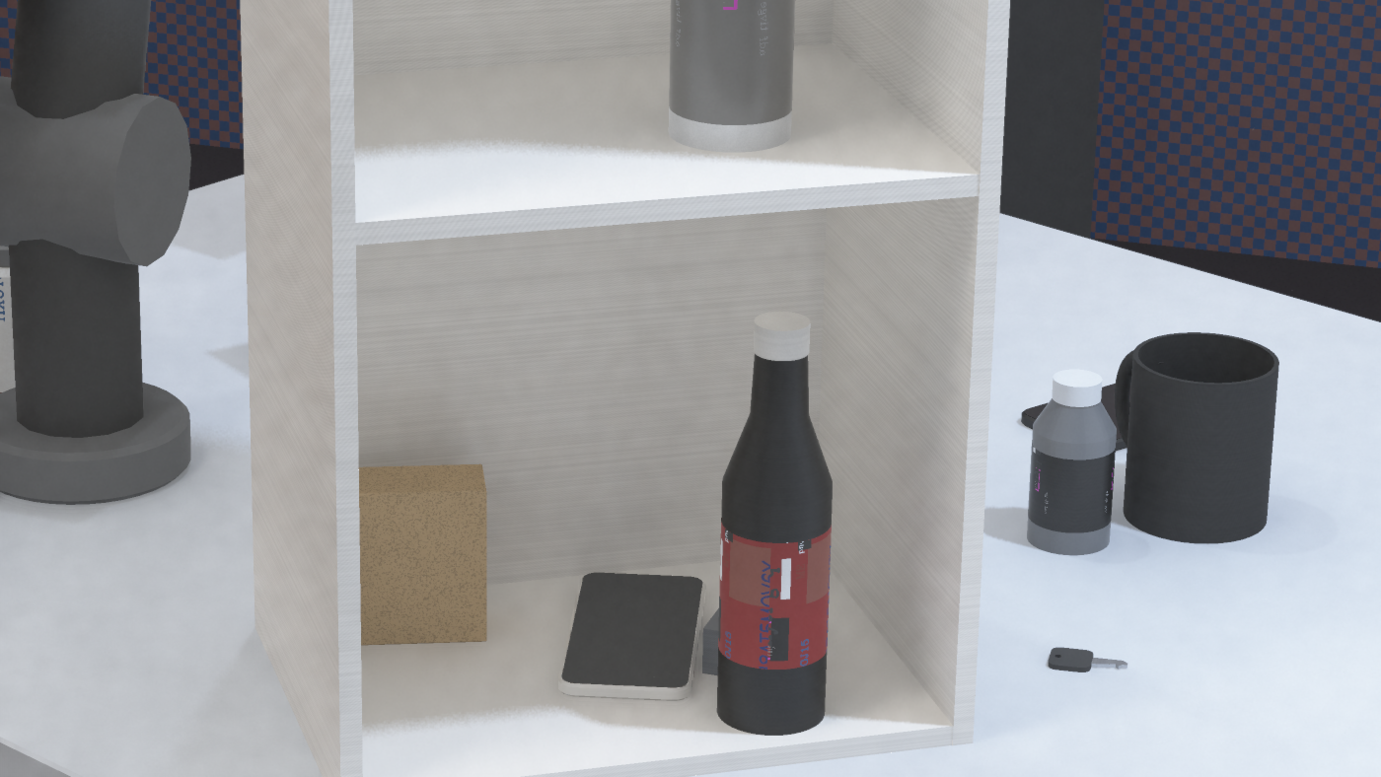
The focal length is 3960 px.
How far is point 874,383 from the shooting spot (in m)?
2.260

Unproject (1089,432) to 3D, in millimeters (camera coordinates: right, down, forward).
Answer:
(242, 27, 2404)

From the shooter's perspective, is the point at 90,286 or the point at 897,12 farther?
the point at 90,286

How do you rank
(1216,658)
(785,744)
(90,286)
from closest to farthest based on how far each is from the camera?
(785,744)
(1216,658)
(90,286)

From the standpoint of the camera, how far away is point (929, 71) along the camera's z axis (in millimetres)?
2124

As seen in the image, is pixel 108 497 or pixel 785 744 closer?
pixel 785 744

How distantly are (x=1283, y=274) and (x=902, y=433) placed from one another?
301.6 cm

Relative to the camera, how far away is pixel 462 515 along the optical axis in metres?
2.239

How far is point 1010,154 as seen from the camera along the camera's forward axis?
4.687 metres

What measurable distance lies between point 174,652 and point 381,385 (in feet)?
0.638

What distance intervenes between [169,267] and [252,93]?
0.736 metres

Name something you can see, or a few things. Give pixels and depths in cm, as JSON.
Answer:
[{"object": "key", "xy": [1079, 661], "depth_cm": 228.1}, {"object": "bottle", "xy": [775, 546], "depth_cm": 212.4}]

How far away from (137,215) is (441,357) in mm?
260

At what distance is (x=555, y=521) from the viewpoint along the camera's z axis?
2341 mm

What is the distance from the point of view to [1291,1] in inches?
200.62

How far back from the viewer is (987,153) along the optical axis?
2.059 meters

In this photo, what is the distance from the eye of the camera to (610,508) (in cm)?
234.8

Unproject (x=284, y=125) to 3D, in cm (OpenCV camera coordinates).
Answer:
(-21.3, -13.8, 207.3)
